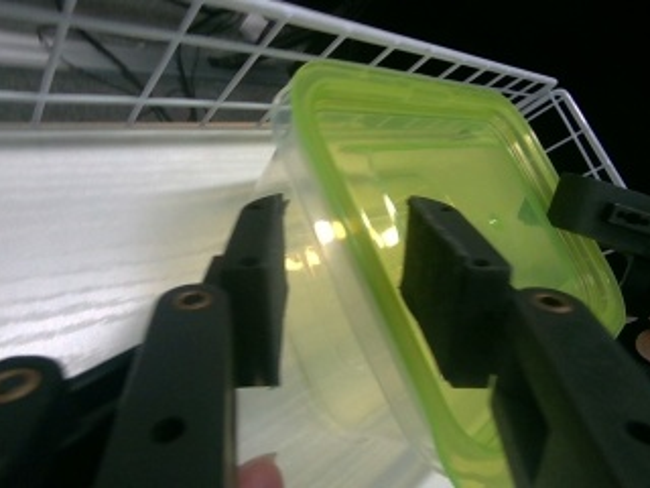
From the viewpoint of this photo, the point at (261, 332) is 3.0 inches away.
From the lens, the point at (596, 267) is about 8.0 inches away.
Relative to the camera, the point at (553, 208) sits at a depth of 7.7 inches.
